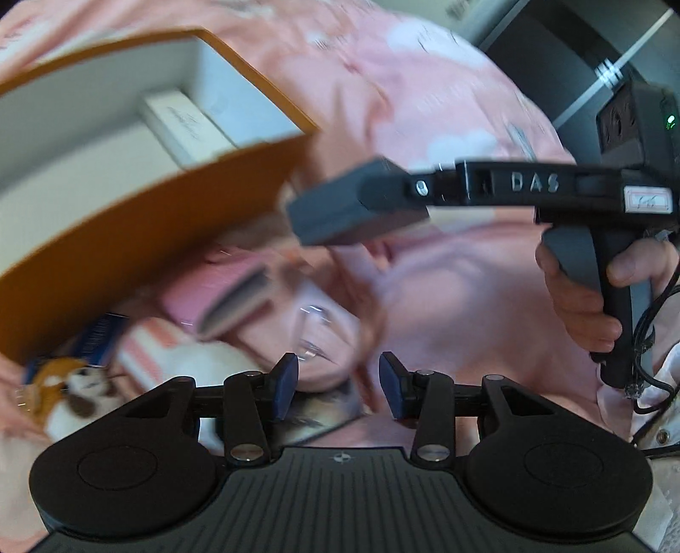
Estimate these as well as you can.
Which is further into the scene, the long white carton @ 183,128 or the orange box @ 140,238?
The long white carton lies farther out.
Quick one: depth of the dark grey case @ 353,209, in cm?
It's roughly 14.7 cm from the lens.
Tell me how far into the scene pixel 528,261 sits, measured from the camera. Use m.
Somewhere near 0.233 m.
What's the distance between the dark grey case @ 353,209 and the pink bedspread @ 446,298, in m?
It comes to 0.131 m.
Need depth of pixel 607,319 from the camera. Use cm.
About 12.7 cm.
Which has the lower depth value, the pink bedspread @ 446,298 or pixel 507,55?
I'd say the pink bedspread @ 446,298.
